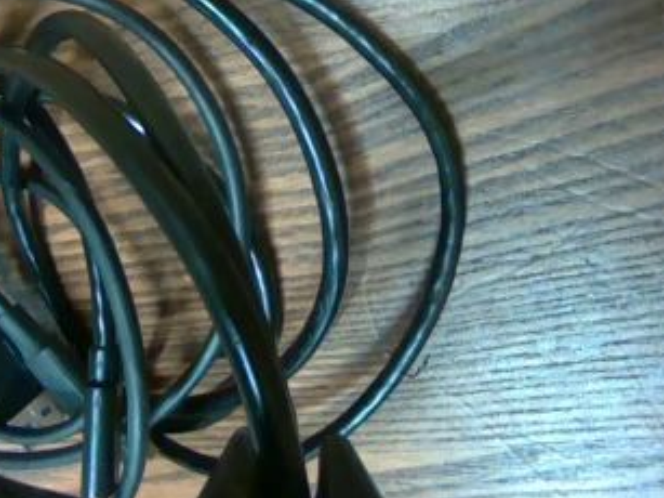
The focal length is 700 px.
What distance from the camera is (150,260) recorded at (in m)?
0.17

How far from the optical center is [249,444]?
0.08m

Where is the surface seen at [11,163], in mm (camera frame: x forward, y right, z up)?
(155, -72, 19)

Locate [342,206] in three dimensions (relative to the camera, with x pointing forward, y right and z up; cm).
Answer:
(14.0, 0.2, 0.8)

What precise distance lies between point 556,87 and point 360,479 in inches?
2.96

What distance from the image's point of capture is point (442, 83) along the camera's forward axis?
126 millimetres

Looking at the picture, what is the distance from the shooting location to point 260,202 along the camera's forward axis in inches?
5.85

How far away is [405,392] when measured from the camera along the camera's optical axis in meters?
0.16

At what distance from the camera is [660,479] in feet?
0.49

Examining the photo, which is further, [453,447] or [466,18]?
[453,447]

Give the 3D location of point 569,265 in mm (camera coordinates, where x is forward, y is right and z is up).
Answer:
(134, 45, -3)

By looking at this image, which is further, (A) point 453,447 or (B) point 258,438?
(A) point 453,447

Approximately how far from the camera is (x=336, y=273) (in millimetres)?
144

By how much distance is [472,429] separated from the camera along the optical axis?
0.16 meters

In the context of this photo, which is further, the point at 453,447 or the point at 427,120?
the point at 453,447

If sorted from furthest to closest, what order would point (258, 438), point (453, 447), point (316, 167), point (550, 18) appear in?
point (453, 447) > point (316, 167) > point (550, 18) > point (258, 438)

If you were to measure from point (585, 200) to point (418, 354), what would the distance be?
0.153 ft

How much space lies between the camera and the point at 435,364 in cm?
15.4

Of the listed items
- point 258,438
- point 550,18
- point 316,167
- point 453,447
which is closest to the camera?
point 258,438

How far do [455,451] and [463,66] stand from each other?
88 millimetres

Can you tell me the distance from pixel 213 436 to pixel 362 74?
0.10m

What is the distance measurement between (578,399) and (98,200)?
114 mm

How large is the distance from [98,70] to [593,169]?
0.10 meters
